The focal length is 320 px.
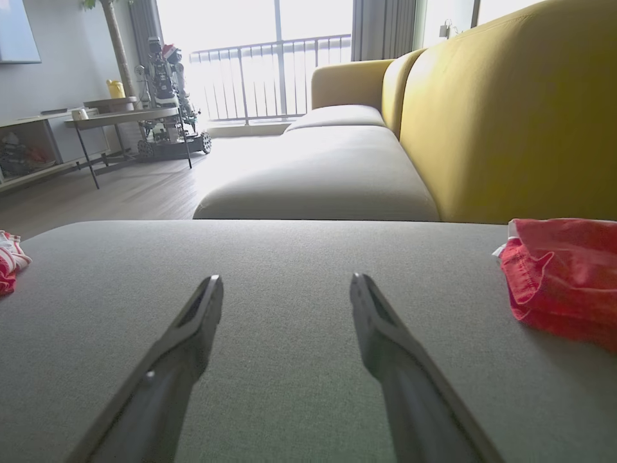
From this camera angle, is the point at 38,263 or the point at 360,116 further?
the point at 360,116

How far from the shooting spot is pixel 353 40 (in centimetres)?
328.3

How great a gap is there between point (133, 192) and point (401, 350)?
225.8 cm

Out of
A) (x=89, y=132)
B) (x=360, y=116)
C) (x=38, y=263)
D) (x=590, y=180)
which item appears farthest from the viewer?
(x=89, y=132)

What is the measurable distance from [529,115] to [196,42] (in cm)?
394.1

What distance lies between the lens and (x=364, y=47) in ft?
10.800

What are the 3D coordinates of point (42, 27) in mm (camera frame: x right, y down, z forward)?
(-2121, -1639, 2309)

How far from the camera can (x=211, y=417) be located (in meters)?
0.217

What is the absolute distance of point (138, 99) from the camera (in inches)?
111.48

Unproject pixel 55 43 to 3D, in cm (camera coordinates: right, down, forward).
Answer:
(-210.3, -157.6, 244.0)

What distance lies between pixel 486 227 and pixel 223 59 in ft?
12.766

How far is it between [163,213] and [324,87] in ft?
5.716

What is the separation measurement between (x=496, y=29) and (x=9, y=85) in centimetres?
301.0

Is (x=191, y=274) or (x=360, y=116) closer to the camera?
(x=191, y=274)

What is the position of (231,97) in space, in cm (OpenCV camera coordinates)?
(-91.8, -159.8, 377.5)

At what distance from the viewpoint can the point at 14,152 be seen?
6.785 ft

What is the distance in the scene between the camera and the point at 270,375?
9.57 inches

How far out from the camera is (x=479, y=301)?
309mm

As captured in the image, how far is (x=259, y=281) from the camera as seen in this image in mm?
347

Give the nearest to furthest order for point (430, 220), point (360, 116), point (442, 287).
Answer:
point (442, 287)
point (430, 220)
point (360, 116)

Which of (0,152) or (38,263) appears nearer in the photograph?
(38,263)

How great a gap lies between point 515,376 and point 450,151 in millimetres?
542

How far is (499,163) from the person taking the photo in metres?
0.574
